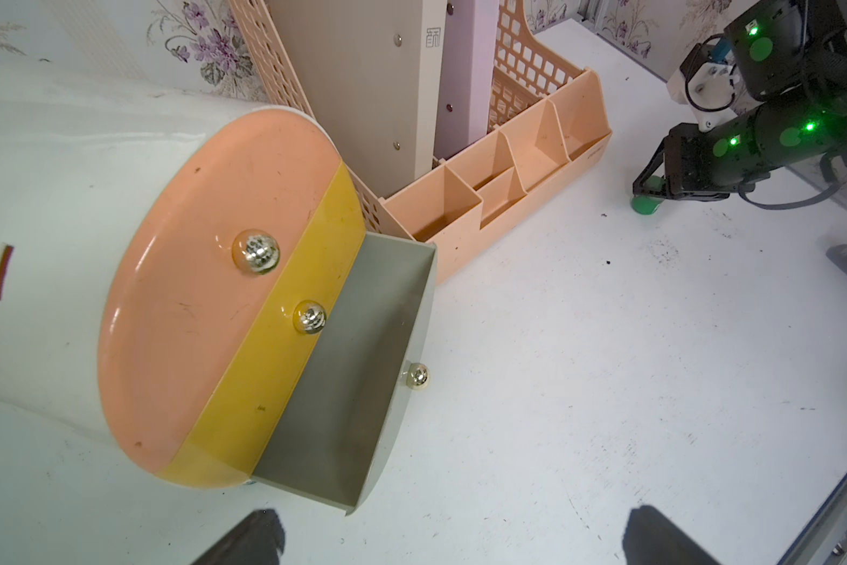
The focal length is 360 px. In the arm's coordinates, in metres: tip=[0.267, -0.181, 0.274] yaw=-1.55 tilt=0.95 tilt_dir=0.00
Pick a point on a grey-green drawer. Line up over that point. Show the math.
Grey-green drawer: pixel (346, 348)
Going straight down, the gripper lands at: (447, 523)
Gap right in the image ~ -0.084 m
Gap up in the image ~ 0.119 m
Image right, in the arm's axes = (cos(yaw), sin(yaw)) = (cos(-1.55), sin(-1.55)) = (0.021, -1.000)
Image up, in the arm's axes = (-sin(yaw), cos(yaw)) = (1.000, 0.021)
Move = gap right * image right + gap up * image up = -0.084 * (0.021, -1.000) + 0.119 * (1.000, 0.021) = (0.117, 0.086) m
Goal = tip + move = (0.267, -0.181) + (0.117, 0.086) = (0.384, -0.095) m
Length of the move = sqrt(0.117**2 + 0.086**2) = 0.145 m
Already lined up (within 0.02 m)? 0.145 >= 0.02, so no
